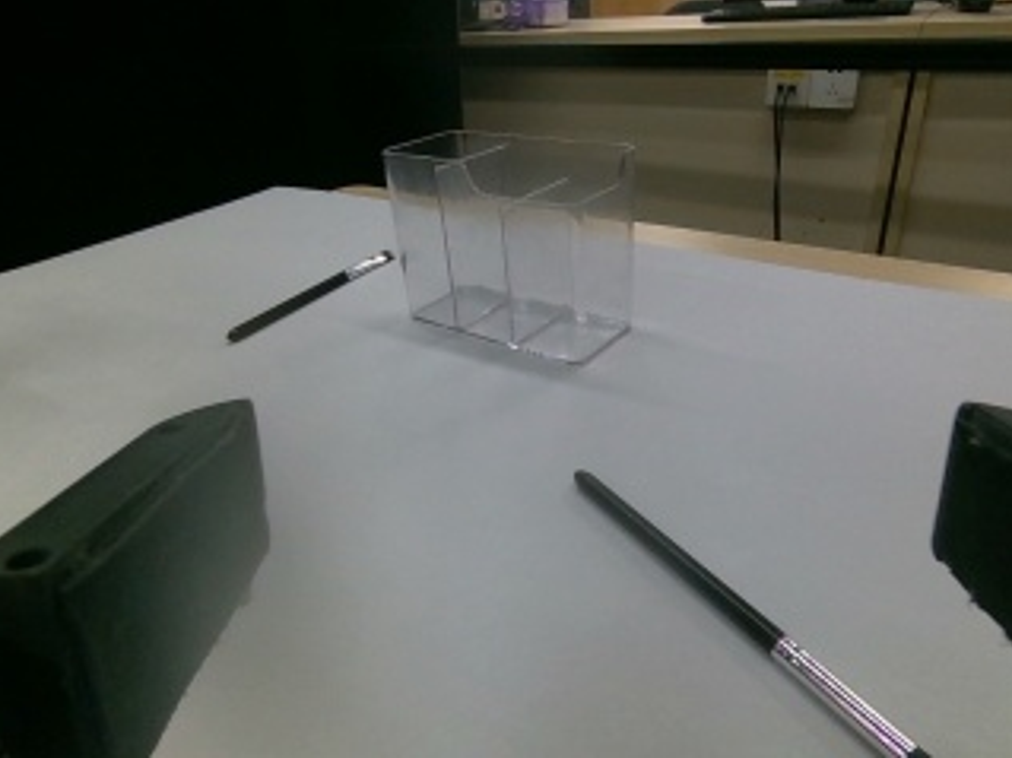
Do you think the box seen at (509, 201) is too wide for the gripper fingers if they open to 30 centimetres? True or false? Answer: False.
what move in the camera's directions, left/right, up/down and forward/back, gets the box seen at (509, 201) to where the pen seen at (801, 664) is? Answer: 8.8 centimetres right / 16.6 centimetres down / 13.7 centimetres back.
